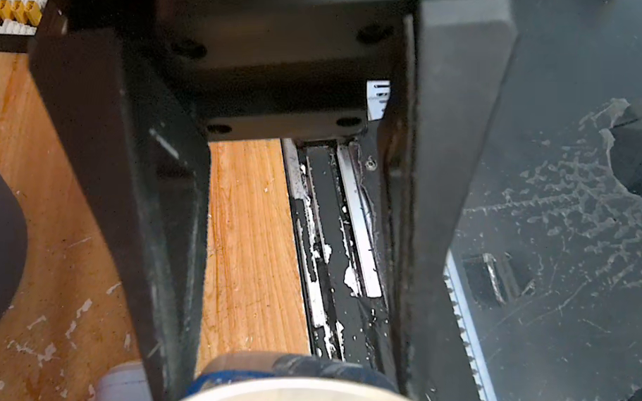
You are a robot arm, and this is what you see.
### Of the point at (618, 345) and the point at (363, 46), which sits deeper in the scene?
the point at (618, 345)

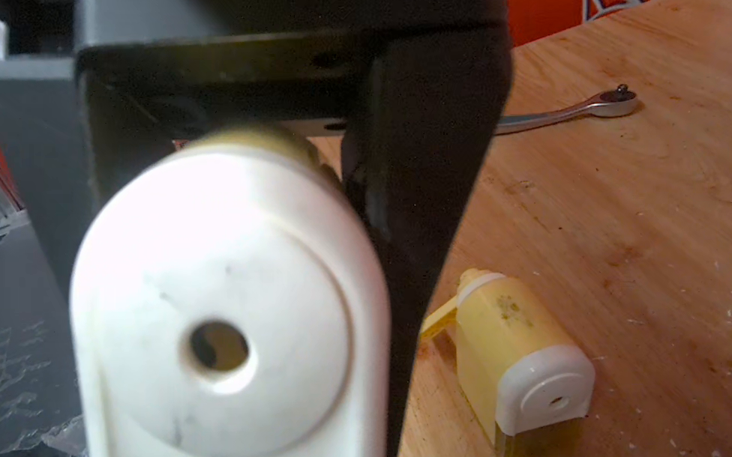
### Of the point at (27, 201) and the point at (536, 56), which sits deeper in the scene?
the point at (536, 56)

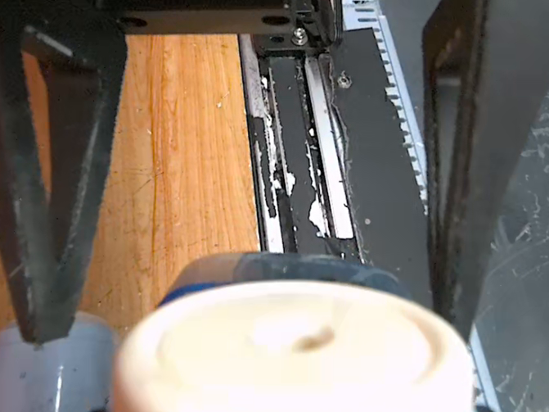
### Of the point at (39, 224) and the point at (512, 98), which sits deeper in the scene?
the point at (39, 224)

